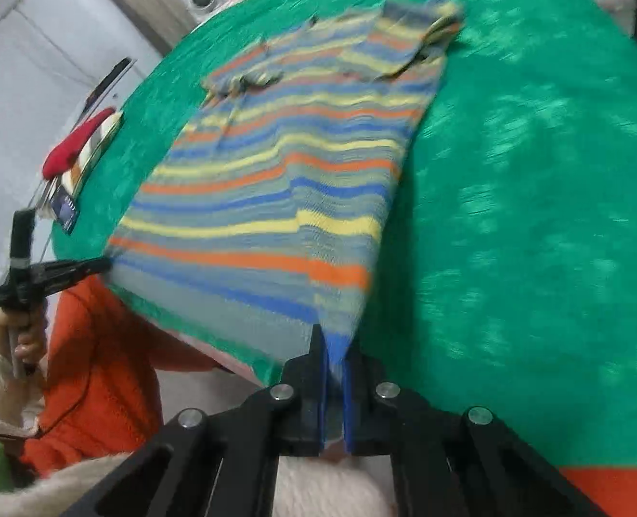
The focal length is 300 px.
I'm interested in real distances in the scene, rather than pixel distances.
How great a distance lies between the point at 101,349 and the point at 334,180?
0.406 meters

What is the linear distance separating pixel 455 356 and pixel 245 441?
0.137 metres

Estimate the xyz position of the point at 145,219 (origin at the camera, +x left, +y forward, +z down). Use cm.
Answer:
(21.5, 32.3, -4.8)

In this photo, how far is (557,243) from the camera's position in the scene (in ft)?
0.474

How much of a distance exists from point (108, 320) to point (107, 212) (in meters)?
0.202

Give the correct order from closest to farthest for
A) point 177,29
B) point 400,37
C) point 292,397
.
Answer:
point 292,397 < point 400,37 < point 177,29

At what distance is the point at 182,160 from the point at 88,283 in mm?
281

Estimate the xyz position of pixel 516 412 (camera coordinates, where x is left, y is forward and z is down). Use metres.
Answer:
(-0.110, 0.123, 0.088)

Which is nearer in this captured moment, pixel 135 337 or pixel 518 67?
pixel 518 67

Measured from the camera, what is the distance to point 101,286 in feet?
1.350

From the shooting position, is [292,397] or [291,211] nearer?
[292,397]

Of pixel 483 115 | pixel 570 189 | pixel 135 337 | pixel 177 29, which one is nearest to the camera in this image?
pixel 570 189

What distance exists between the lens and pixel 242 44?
51.9cm

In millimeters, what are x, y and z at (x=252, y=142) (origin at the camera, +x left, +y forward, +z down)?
(71, 294, -123)

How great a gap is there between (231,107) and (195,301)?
26.3 centimetres

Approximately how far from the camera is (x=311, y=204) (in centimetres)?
20.7

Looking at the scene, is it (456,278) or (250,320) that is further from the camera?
(250,320)

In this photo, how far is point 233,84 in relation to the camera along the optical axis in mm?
357

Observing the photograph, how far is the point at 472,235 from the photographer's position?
0.174 m

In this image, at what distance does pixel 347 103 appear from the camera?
0.870 feet

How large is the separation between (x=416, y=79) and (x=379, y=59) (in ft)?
0.230

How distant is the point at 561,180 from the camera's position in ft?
0.510

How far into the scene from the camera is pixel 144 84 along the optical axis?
2.762ft
